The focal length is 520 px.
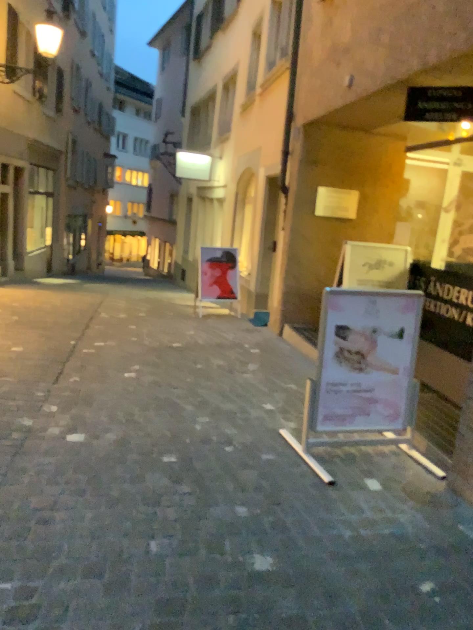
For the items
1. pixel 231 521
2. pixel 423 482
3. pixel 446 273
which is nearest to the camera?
pixel 231 521

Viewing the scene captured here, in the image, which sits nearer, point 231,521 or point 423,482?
point 231,521

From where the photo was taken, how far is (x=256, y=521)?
7.68 feet

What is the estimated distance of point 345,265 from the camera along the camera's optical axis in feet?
16.0

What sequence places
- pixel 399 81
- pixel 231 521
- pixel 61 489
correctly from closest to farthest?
pixel 231 521
pixel 61 489
pixel 399 81

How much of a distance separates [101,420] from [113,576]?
1519mm

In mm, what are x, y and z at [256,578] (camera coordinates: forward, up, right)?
(1963, -1030, 79)

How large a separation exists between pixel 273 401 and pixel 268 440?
74cm

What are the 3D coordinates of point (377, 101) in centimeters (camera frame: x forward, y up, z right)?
(432, 174, 118)

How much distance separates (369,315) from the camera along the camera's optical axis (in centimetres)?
307

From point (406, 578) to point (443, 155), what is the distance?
3.69m

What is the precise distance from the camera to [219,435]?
3.26 m

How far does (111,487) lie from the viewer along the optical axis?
253cm

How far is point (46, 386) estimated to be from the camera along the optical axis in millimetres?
3926

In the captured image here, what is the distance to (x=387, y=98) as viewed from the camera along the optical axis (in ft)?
13.8

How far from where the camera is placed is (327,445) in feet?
10.4

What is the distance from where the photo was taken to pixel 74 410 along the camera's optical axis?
11.4 ft

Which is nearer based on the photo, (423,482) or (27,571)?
(27,571)

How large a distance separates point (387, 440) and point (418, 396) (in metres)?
1.02

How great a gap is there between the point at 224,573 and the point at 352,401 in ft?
4.77

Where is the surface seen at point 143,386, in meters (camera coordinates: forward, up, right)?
(4.10, -0.62, -0.74)

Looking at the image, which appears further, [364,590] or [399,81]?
[399,81]

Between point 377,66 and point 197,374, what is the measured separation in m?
2.90
